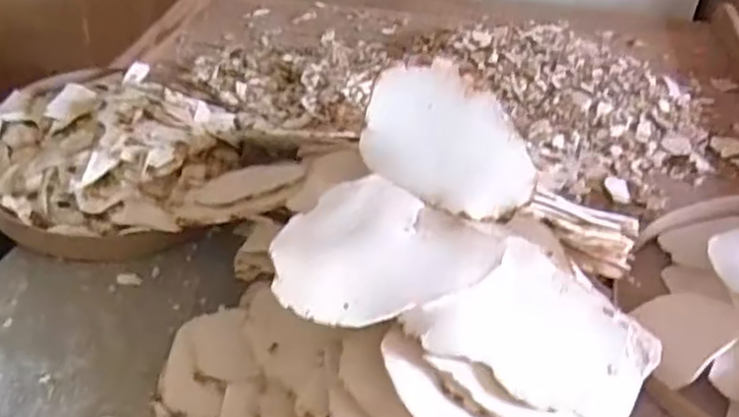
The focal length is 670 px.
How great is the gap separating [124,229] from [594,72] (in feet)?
2.265

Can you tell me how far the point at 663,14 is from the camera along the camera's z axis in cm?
127.3

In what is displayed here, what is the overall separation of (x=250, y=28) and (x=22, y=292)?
653 mm

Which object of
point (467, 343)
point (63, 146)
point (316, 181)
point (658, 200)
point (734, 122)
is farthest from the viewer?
point (734, 122)

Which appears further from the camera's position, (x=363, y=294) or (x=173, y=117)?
(x=173, y=117)

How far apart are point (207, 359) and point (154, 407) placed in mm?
58

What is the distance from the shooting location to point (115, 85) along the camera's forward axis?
84.0 cm

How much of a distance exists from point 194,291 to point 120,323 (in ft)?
0.257

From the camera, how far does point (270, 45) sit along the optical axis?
3.647 feet

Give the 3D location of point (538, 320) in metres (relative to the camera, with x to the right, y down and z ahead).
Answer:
(0.126, 0.083, 0.502)

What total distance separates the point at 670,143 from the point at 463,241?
488 millimetres

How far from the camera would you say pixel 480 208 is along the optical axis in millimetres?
588

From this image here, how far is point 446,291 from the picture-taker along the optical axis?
503 mm

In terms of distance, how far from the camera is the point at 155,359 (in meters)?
0.621

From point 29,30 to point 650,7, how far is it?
145.7 centimetres

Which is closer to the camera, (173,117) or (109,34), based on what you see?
(173,117)

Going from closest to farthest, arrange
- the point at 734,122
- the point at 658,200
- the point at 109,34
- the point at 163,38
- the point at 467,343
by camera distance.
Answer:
1. the point at 467,343
2. the point at 658,200
3. the point at 734,122
4. the point at 163,38
5. the point at 109,34

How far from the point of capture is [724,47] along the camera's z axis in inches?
46.67

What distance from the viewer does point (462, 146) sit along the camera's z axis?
580 mm

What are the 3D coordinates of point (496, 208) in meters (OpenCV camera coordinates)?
(0.112, 0.000, 0.590)

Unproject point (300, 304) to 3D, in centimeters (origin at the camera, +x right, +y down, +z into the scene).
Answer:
(-5.1, 7.0, 49.3)

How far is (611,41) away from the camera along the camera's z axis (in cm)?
115.2

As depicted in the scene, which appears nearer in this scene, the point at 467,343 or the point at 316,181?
the point at 467,343
